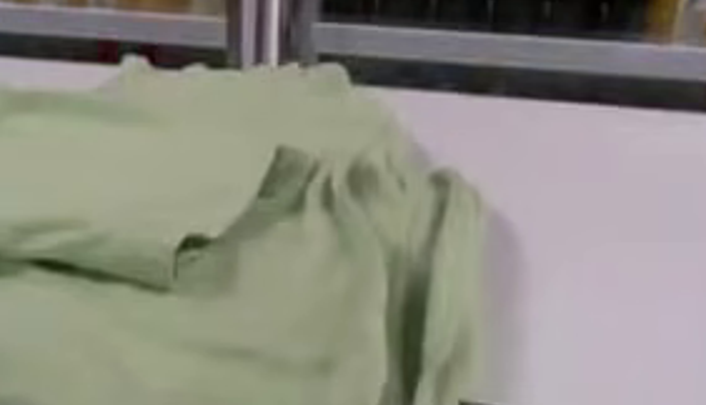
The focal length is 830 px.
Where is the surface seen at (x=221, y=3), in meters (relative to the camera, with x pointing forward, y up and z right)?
(1.104, 0.261, -0.175)

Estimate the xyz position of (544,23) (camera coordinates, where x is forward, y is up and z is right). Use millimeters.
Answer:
(1097, 228, 244)

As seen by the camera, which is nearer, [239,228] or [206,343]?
[206,343]

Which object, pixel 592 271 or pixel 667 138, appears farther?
pixel 667 138

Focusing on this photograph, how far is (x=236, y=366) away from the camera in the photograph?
28.5cm

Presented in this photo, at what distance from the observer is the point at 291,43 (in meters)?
1.07

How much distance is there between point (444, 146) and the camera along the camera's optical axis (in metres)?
0.50

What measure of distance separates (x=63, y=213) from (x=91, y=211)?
12mm

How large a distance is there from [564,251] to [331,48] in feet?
2.49

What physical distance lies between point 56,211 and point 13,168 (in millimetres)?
62

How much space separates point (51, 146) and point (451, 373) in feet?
0.88

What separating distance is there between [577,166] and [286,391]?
267 mm

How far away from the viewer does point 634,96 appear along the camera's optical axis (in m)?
1.32

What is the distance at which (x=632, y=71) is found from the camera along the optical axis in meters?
1.09

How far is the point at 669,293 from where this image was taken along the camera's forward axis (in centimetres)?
35.6

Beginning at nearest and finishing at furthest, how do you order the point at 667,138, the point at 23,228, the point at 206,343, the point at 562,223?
the point at 206,343 → the point at 23,228 → the point at 562,223 → the point at 667,138

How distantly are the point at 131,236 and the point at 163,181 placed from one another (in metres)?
0.07

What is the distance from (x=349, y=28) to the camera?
3.562 feet

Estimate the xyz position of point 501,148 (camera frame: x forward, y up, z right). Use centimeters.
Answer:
(49.9, 3.1, 8.7)

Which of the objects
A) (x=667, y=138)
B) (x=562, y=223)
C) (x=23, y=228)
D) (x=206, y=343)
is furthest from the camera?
(x=667, y=138)

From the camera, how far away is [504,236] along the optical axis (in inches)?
15.59

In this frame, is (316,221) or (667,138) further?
(667,138)

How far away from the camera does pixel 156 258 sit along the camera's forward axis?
32.6 cm
